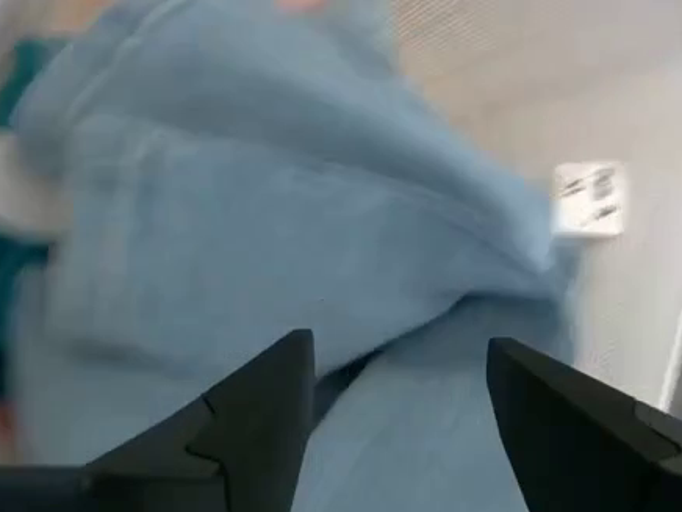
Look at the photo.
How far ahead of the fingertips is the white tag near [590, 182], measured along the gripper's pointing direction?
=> 9.3 inches
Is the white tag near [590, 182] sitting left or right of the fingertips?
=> right
